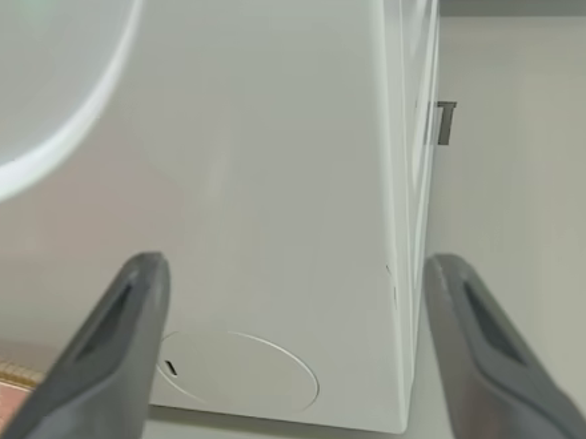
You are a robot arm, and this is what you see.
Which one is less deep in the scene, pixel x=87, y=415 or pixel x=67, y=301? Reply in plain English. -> I'd say pixel x=87, y=415.
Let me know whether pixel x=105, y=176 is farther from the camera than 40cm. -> No
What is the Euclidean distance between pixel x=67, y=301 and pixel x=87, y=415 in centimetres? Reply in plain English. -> Somewhere around 32.9cm.
